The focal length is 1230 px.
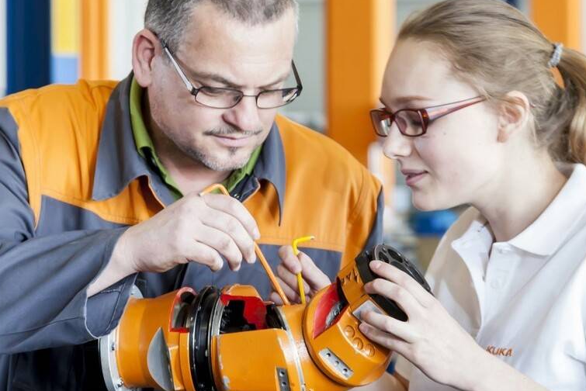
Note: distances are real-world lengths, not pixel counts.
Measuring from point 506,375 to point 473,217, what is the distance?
42cm

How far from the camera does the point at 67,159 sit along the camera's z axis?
5.91 ft

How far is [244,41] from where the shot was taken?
1.71 meters

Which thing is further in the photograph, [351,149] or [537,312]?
[351,149]

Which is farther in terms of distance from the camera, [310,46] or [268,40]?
[310,46]

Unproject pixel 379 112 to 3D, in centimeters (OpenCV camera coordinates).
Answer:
(12, -12, 172)

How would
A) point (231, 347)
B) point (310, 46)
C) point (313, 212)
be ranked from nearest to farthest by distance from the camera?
point (231, 347) → point (313, 212) → point (310, 46)

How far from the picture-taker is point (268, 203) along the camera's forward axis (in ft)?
6.11

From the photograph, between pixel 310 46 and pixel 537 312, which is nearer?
pixel 537 312

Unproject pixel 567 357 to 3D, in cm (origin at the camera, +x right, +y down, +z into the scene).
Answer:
(35, 21, 155)

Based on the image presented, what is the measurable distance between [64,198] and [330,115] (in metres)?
4.75

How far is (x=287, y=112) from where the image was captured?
13.8m

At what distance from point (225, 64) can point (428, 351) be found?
0.51 meters

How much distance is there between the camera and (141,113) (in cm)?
188

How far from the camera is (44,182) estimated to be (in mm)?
1770

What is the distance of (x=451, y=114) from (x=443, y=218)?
459 centimetres

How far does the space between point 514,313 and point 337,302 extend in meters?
0.26

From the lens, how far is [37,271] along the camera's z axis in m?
1.57

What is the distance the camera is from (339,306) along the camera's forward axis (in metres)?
1.54

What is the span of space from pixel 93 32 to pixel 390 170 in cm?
215

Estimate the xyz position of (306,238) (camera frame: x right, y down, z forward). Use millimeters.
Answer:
(18, 60, 1708)

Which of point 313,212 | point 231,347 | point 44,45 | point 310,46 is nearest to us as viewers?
point 231,347

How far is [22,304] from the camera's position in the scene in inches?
61.5
